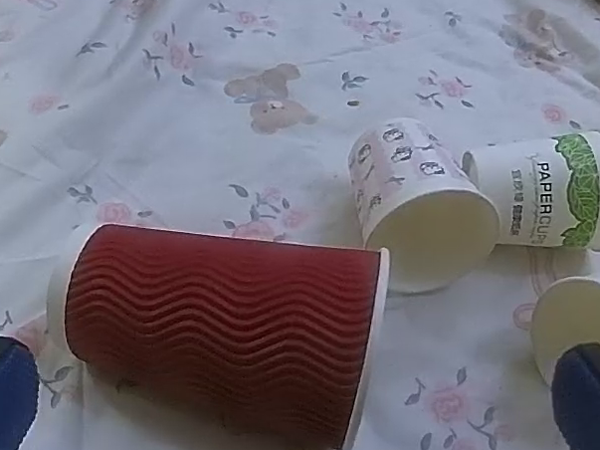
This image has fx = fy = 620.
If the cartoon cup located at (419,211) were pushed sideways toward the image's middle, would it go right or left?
left
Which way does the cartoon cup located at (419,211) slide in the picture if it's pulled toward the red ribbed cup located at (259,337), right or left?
left
